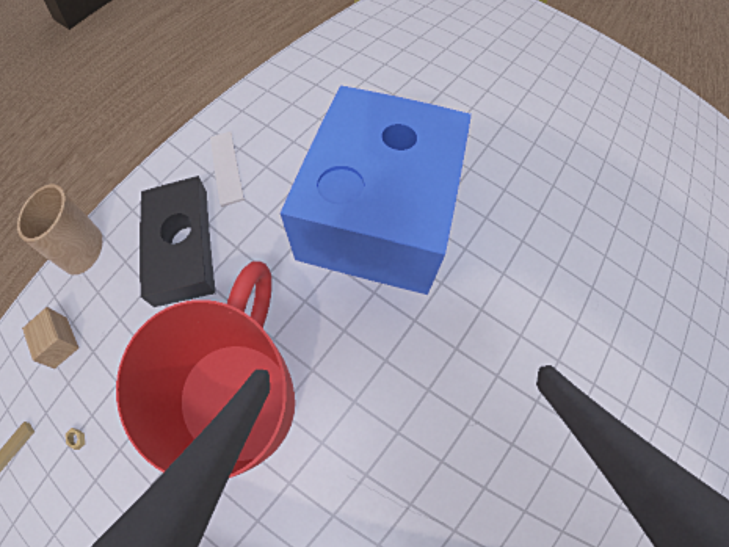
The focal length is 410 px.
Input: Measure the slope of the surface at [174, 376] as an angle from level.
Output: 81°
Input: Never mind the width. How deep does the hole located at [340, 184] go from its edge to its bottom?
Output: 4 mm
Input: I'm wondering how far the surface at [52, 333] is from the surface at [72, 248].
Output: 61 mm
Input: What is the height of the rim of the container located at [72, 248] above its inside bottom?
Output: 54 mm
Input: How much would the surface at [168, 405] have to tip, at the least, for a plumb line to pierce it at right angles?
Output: 81°
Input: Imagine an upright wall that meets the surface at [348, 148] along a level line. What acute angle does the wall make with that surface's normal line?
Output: 0°
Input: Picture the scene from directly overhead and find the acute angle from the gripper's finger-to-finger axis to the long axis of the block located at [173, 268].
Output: 74°
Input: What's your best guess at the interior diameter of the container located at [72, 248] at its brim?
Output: 41 mm
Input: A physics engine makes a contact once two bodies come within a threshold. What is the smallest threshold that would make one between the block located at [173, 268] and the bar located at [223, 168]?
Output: 9 mm
